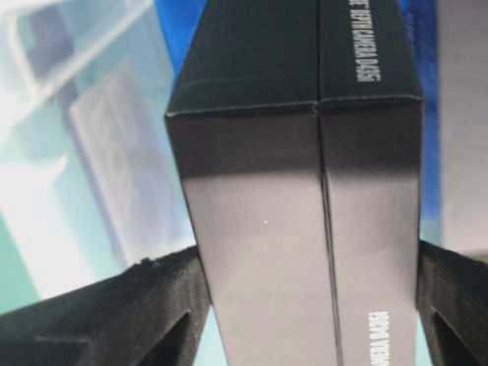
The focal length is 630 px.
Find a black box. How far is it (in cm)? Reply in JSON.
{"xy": [293, 115], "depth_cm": 11.8}
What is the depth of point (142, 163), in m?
0.256
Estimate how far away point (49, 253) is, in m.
0.198
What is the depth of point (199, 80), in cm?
12.5
